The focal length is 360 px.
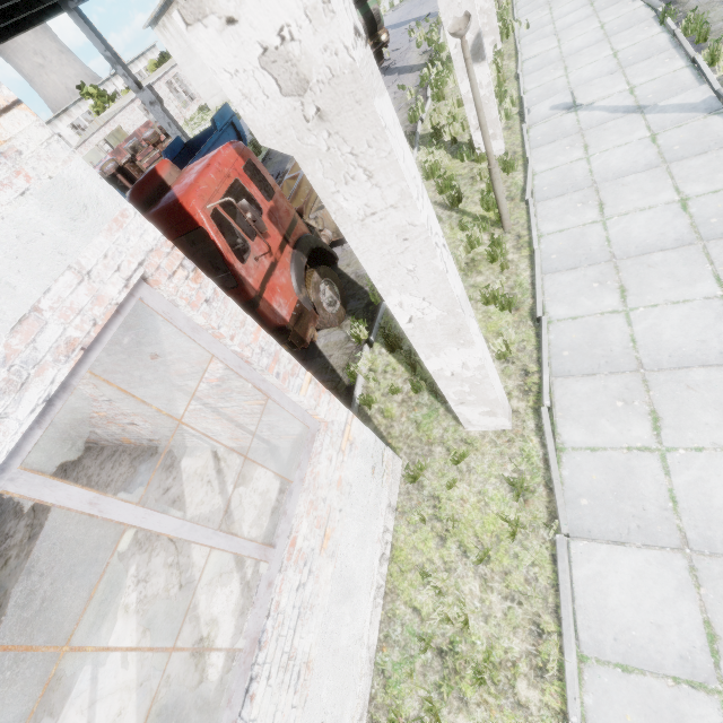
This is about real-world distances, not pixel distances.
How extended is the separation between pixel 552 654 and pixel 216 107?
4676 cm

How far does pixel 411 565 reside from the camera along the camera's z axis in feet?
14.5

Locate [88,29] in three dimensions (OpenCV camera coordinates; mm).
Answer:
(-10082, -12253, 13359)

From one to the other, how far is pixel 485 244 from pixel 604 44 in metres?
7.12

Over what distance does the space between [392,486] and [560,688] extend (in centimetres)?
249

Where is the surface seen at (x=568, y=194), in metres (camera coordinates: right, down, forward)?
(3.86, -3.10, 6.73)

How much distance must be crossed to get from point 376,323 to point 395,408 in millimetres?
1940

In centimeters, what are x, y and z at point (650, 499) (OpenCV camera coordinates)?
(296, 142, 371)

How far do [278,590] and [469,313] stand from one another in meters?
2.93

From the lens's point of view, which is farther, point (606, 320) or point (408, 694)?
point (606, 320)

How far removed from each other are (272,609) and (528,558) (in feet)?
8.88

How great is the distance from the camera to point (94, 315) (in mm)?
2014

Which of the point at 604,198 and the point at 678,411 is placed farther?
the point at 604,198

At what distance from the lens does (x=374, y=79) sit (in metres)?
1.99

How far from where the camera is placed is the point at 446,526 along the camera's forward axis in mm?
4480

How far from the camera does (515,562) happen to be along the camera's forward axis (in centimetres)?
395

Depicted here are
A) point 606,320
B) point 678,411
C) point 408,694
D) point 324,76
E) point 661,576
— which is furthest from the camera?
point 606,320

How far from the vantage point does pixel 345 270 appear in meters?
8.91

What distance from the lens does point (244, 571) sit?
4.09 meters

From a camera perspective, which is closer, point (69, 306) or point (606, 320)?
point (69, 306)

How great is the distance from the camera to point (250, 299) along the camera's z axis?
17.9 ft

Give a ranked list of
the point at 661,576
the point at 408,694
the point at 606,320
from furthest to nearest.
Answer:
the point at 606,320, the point at 408,694, the point at 661,576

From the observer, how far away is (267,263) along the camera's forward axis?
5797 mm
